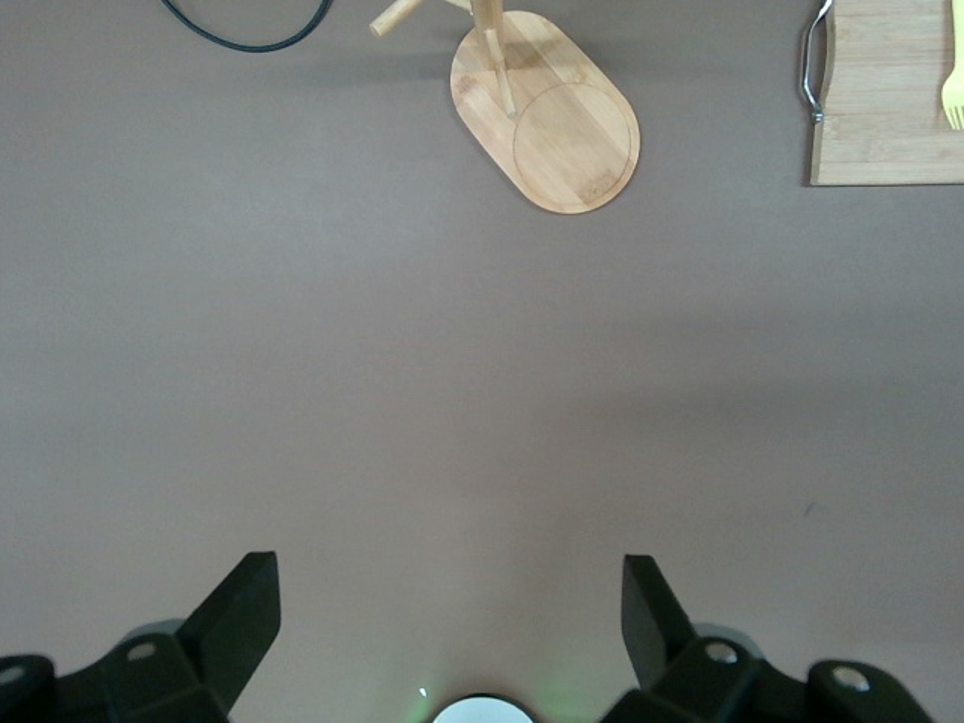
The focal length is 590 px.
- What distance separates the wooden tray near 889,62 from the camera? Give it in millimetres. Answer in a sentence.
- The camera is 560 millimetres from the wooden tray near 889,62.
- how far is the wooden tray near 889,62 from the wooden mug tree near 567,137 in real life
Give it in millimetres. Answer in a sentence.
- I'd say 315 millimetres.
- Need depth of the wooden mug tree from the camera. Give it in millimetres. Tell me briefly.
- 594 millimetres or so.
